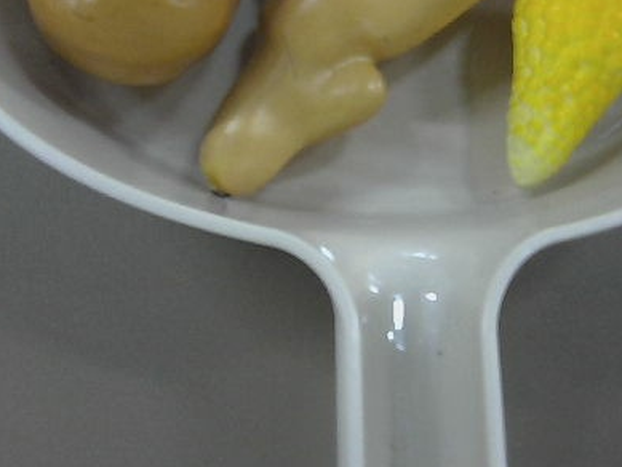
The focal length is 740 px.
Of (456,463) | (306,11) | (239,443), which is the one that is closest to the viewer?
(456,463)

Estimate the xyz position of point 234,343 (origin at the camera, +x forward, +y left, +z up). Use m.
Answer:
(0.216, 0.022, -0.031)

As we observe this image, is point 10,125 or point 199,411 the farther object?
point 199,411

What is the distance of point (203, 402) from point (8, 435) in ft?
0.178

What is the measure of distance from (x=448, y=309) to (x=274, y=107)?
6.7 centimetres

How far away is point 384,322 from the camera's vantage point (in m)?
0.140

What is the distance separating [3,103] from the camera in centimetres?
14.5

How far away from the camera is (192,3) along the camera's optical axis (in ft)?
0.529

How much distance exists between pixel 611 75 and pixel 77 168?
119 mm

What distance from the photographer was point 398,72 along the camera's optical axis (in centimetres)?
19.5

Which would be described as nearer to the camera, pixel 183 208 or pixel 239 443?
pixel 183 208

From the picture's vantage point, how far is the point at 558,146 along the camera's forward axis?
17.3 centimetres

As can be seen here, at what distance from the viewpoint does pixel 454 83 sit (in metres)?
0.196

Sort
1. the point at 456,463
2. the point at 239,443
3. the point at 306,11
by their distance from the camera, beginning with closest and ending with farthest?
the point at 456,463, the point at 306,11, the point at 239,443

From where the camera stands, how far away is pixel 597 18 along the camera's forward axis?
0.538ft

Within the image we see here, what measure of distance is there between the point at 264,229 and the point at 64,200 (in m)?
0.102

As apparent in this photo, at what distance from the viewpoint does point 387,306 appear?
0.461 feet

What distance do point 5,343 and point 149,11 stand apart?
11.0cm

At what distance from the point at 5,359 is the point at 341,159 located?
0.111m

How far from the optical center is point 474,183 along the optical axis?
18.8 centimetres

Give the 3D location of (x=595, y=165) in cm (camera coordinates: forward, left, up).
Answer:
(18.1, -7.1, 1.7)

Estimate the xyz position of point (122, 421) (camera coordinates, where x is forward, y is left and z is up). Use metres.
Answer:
(0.214, 0.053, -0.053)

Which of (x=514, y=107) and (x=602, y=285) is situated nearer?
(x=514, y=107)
